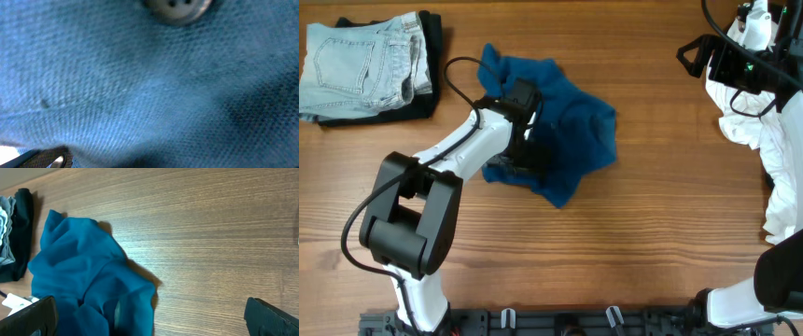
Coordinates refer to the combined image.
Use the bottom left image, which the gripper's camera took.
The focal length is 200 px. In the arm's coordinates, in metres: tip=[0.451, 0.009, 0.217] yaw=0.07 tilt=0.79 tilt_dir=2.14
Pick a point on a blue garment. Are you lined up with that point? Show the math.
Blue garment: pixel (85, 277)
Going straight down, the gripper lands at: (221, 291)
Offset right in the image ≈ -0.265 m
Offset up in the image ≈ 0.021 m
Image right, in the arm's axes = (cos(yaw), sin(yaw)) = (cos(0.07), sin(0.07)) = (0.998, 0.070)
Image up, in the arm's axes = (-sin(yaw), cos(yaw)) = (-0.070, 0.998)
Move = offset right × image right + offset up × image up = -0.265 × (0.998, 0.070) + 0.021 × (-0.070, 0.998) = (-0.266, 0.002) m
Goal = tip + move = (0.451, 0.009) + (-0.266, 0.002) = (0.185, 0.011) m
Distance to move = √((-0.266)² + 0.002²) = 0.266 m
Lined up (within 0.02 m)? 0.266 ≥ 0.02, so no
